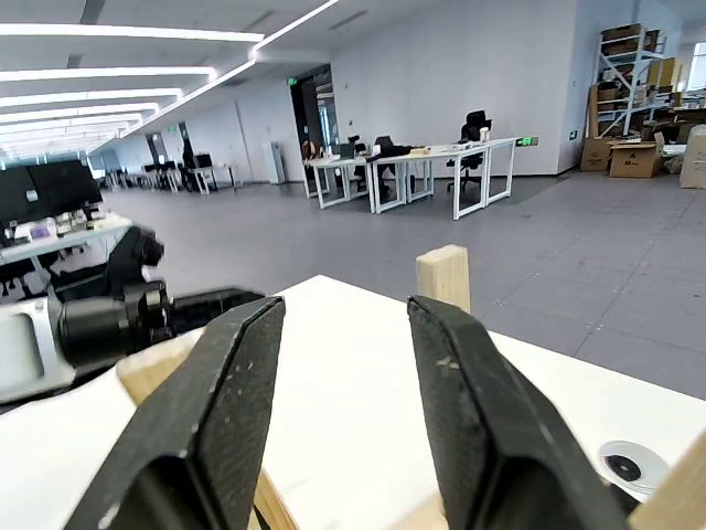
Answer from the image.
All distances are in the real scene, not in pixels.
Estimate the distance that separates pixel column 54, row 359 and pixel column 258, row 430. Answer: about 0.262m
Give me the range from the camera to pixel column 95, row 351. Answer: about 0.268m
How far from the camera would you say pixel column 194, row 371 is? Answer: about 0.060m
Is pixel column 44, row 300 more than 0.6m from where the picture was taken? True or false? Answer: false
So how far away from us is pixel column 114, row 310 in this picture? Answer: about 0.277m
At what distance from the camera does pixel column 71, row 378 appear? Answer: about 0.257m
